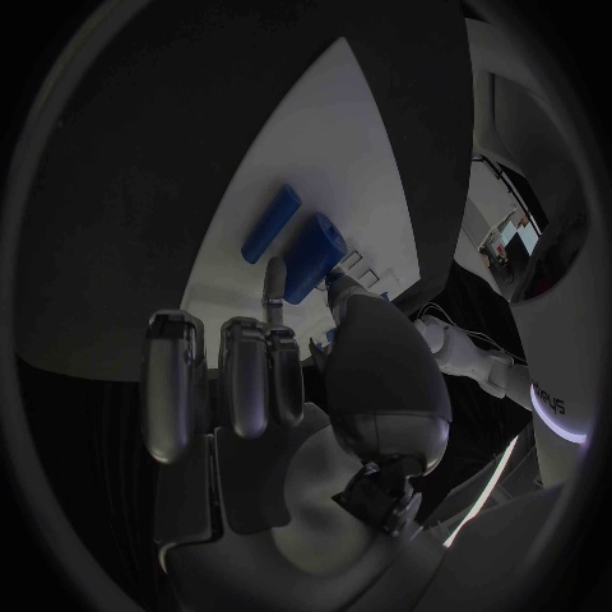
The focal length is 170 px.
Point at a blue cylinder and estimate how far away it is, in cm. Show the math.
Location: (319, 247)
Edge pixels: (294, 247), (324, 275)
Apparent size = √((324 − 294)² + (275 − 247)²) = 41 px
Real size ≈ 2.8 cm
Distance from the camera = focal length × real size ÷ apparent size = 170 × 2.8 ÷ 41 = 11.6 cm
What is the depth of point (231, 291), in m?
0.160
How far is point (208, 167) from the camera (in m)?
0.077
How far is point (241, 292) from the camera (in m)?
0.167
